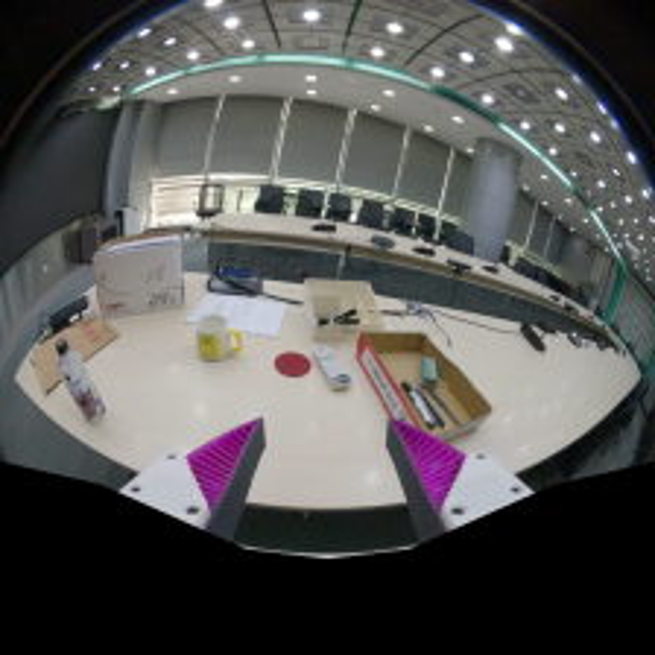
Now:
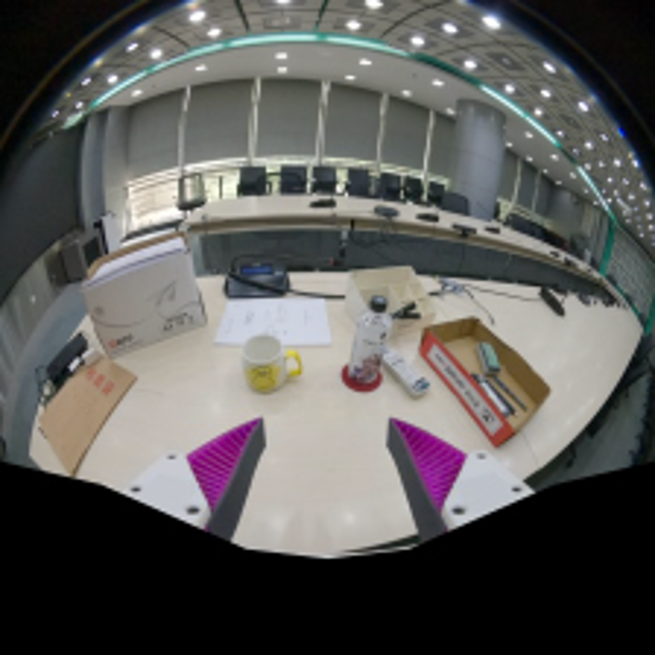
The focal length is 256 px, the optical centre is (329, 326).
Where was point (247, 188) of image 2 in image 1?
[263, 206]
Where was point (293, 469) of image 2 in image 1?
[207, 418]
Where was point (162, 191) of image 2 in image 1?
[184, 195]
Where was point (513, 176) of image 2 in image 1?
[527, 222]
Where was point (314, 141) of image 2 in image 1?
[335, 168]
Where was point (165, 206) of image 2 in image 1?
[184, 210]
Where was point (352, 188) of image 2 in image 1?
[365, 219]
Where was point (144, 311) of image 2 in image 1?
[137, 285]
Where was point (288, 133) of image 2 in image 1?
[310, 157]
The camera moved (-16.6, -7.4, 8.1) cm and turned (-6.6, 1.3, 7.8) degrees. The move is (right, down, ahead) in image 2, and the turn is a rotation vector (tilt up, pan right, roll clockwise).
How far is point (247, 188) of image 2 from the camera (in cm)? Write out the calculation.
Match in image 1: (263, 206)
Lens distortion: too large to triangulate
Depth by eye ≈ 374.8 cm
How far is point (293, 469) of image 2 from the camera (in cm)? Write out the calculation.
Match in image 1: (207, 418)
Lens distortion: too large to triangulate
Depth by eye ≈ 37.1 cm
